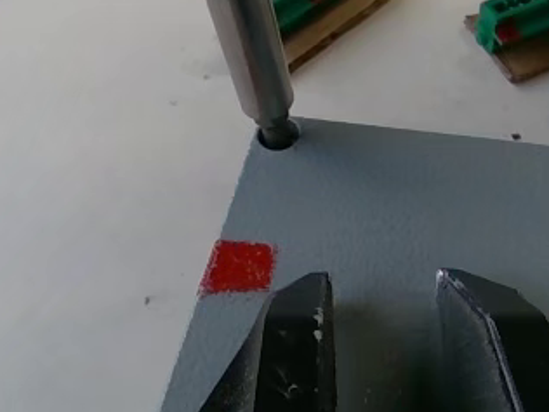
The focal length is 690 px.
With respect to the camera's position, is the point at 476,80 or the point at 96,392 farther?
the point at 476,80

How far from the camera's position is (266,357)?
74 mm

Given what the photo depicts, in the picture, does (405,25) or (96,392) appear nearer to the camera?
(96,392)

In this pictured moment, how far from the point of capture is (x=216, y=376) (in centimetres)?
10.1

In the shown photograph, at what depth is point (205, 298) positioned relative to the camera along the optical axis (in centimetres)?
10.9

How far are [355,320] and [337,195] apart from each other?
23mm

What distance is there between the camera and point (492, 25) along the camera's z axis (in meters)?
0.19

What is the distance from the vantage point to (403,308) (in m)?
0.10

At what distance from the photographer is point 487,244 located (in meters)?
0.11

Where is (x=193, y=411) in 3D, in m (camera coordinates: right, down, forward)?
(-0.012, 0.030, 0.098)

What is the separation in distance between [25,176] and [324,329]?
14.7cm

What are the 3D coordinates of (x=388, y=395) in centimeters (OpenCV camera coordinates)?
(1.6, 2.7, 9.5)

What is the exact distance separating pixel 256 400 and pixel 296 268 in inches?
1.71

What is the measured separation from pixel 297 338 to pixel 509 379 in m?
0.02

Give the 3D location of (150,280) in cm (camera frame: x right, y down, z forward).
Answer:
(-3.1, 1.9, 17.7)

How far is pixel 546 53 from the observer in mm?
198

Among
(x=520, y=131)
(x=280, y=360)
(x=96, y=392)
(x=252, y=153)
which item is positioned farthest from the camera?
(x=520, y=131)

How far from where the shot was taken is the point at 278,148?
0.12 meters

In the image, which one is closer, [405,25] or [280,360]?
[280,360]

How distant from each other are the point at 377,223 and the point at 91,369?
8.9 cm

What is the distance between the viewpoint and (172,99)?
0.21 m

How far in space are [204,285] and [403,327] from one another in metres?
0.03

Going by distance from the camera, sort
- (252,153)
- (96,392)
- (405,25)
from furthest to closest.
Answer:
(405,25)
(96,392)
(252,153)
